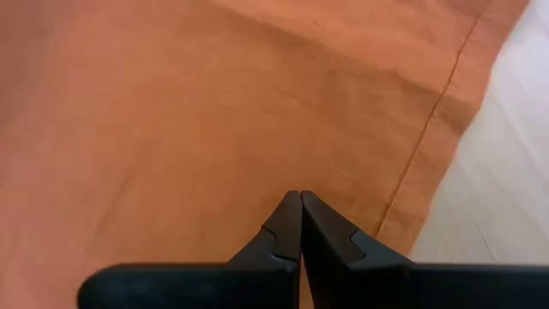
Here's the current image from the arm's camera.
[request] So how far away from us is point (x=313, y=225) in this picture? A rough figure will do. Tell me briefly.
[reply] The picture puts point (x=313, y=225) at a depth of 81 mm.
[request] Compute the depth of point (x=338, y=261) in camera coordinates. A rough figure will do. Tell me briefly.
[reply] Looking through the camera, point (x=338, y=261) is about 62 mm away.
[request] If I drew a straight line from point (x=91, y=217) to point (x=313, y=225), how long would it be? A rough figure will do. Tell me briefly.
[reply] The straight-line distance between point (x=91, y=217) and point (x=313, y=225) is 92 mm.
